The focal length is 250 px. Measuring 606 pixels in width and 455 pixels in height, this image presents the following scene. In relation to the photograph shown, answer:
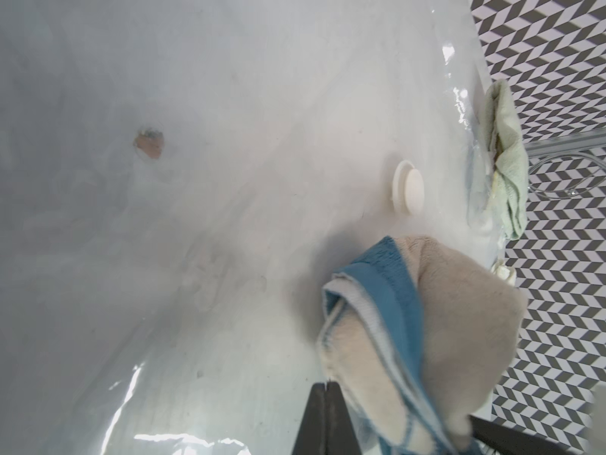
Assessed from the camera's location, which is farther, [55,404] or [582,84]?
[582,84]

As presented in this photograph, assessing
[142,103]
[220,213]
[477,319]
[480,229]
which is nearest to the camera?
[142,103]

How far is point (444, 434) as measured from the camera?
0.488 feet

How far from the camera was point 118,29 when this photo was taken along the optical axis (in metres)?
0.102

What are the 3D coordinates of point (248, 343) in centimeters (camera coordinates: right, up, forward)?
(-3.1, -6.3, 14.4)

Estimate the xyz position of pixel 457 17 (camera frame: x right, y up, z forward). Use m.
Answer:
(0.232, 0.295, 0.391)

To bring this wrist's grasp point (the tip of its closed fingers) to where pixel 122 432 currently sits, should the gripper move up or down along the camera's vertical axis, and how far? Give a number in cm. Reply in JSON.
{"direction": "down", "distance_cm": 2.5}

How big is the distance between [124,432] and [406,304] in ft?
0.505

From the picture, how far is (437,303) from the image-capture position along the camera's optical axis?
0.555ft

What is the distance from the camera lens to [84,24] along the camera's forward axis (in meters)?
0.094

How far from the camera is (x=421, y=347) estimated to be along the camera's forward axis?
0.164m

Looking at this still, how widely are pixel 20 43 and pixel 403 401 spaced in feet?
0.718

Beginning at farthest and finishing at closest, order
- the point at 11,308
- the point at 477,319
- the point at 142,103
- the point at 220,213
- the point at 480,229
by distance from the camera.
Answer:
the point at 480,229, the point at 477,319, the point at 220,213, the point at 142,103, the point at 11,308

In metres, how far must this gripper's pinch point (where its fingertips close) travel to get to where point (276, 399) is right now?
0.083

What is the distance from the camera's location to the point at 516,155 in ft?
1.278

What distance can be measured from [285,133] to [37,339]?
5.66 inches

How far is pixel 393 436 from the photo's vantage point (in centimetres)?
14.5

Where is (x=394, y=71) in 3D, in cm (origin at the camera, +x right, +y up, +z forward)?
(9.2, 14.7, 26.2)

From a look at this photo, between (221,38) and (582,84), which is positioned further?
(582,84)

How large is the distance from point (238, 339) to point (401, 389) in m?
0.096

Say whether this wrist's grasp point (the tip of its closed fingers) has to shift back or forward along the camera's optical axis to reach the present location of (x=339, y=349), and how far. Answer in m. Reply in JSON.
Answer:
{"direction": "forward", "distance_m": 0.042}

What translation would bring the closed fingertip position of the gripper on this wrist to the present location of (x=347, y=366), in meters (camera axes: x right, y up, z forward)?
(0.025, -0.018, 0.044)

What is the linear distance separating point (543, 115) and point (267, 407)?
2.683 feet

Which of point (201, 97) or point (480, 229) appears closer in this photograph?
point (201, 97)

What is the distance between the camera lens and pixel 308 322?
177 mm

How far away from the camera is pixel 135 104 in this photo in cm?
10.5

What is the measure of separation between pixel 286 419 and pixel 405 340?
0.301 ft
